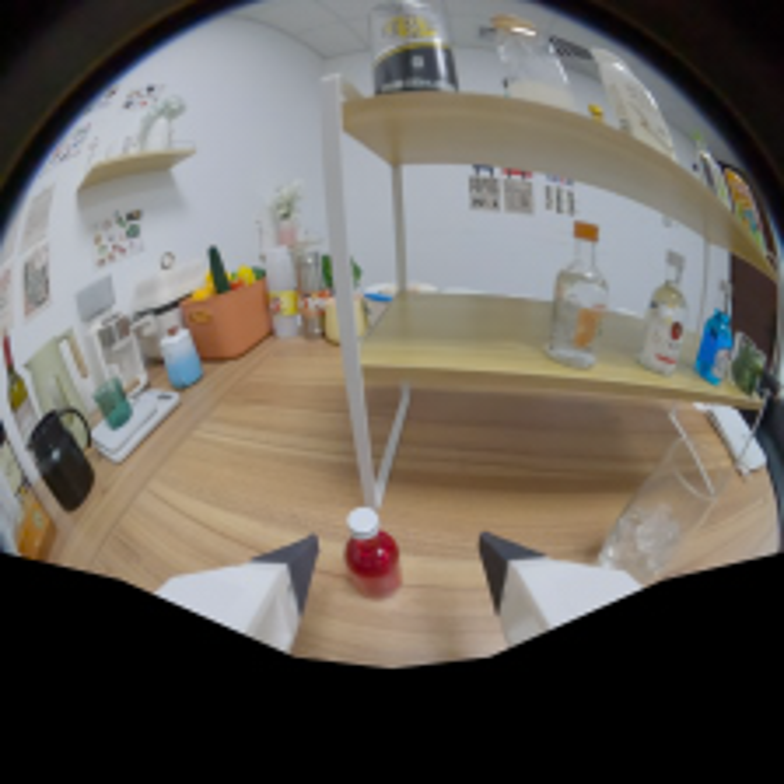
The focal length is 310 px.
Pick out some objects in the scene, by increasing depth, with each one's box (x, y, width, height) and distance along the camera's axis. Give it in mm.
- clear glass bottle: [546, 220, 63, 148]; 154 mm
- red liquid bottle: [343, 508, 59, 90]; 171 mm
- blue white bottle: [161, 326, 42, 62]; 481 mm
- orange basket: [178, 280, 95, 80]; 556 mm

